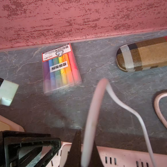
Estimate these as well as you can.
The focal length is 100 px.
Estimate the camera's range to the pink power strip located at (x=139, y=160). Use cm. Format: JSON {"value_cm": 13.8}
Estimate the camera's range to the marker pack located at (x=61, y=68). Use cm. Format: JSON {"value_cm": 26.0}
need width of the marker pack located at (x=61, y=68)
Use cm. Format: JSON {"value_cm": 9.5}
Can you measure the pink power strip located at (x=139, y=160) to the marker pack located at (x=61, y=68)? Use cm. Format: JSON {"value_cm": 22.8}
